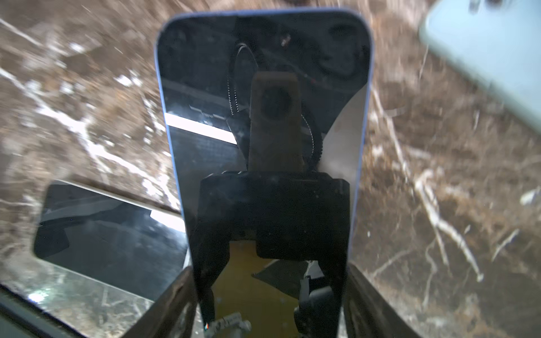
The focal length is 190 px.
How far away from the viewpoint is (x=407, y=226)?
0.491 ft

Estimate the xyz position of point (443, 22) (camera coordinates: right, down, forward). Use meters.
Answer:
(0.138, -0.109, 0.150)

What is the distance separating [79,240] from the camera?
0.552 feet

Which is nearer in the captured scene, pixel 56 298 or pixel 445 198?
pixel 445 198

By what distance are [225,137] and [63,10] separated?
0.884 feet

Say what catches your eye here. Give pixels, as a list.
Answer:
- blue-edged phone [263,102]

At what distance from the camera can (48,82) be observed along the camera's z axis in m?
0.190

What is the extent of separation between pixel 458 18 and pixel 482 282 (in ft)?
0.635

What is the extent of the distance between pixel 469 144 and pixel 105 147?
31.6 cm

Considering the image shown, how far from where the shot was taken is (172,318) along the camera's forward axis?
71 mm

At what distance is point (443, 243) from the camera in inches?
5.77

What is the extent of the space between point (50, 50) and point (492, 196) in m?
0.418

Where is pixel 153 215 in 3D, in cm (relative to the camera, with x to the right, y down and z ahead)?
(-10.2, 3.9, 16.5)

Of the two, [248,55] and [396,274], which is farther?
[396,274]

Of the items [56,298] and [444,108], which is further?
[56,298]

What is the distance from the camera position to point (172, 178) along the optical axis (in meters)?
0.171

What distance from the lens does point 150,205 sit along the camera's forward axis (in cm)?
17.1

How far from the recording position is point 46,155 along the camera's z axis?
18.6 cm
